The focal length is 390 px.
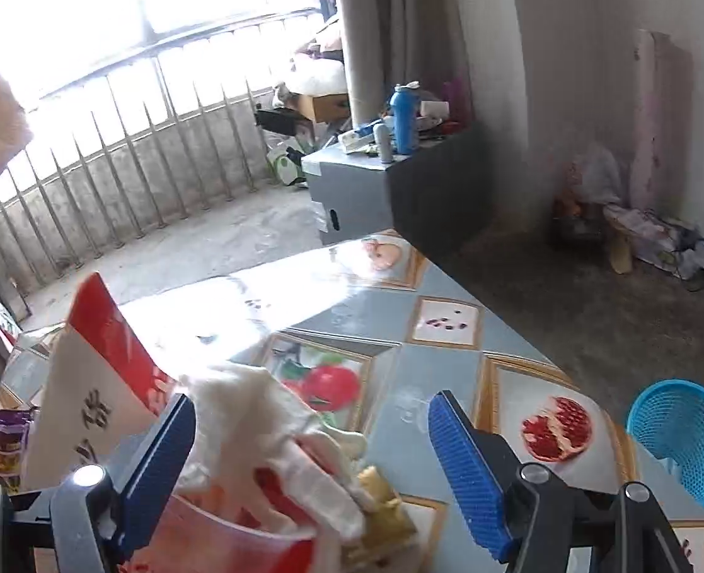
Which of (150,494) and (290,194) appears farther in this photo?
(290,194)

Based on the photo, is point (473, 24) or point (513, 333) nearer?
point (513, 333)

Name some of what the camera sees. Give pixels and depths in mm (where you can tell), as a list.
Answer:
- basket (683,441)
- small gold wrapper (383,514)
- grey cabinet (393,183): 994 mm
- table (443,321): 375 mm
- crumpled white tissue (285,436)

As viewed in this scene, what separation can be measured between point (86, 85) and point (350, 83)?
152.7 cm

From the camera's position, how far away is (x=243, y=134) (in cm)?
214.2

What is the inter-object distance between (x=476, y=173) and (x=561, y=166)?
0.376 metres

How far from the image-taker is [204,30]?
5.617ft

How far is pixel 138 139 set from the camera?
1861 millimetres

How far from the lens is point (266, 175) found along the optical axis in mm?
2325

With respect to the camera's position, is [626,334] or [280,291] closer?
[280,291]

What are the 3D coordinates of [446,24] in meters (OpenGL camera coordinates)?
(0.385, 0.995, -1.202)

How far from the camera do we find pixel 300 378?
34.8cm

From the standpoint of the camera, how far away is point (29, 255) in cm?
178.9

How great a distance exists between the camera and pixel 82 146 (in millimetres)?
1706

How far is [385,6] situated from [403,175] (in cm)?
72.0

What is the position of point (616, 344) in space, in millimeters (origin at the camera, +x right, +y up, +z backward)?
(717, -147, -853)

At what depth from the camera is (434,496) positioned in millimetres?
235

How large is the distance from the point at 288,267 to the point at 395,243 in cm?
14.3
